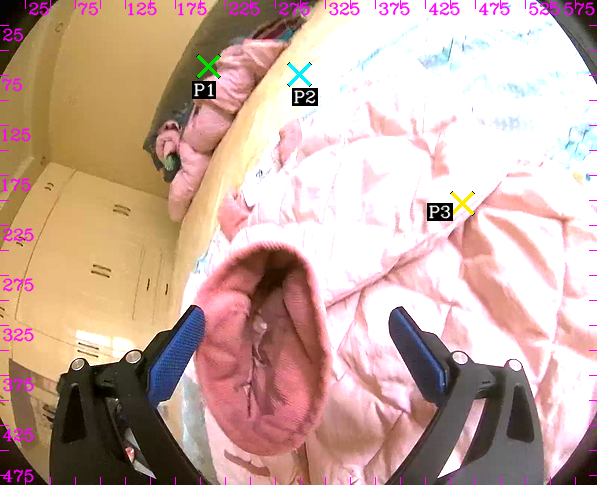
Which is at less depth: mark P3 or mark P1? mark P3
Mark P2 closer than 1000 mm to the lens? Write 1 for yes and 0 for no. 1
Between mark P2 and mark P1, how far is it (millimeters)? 1288
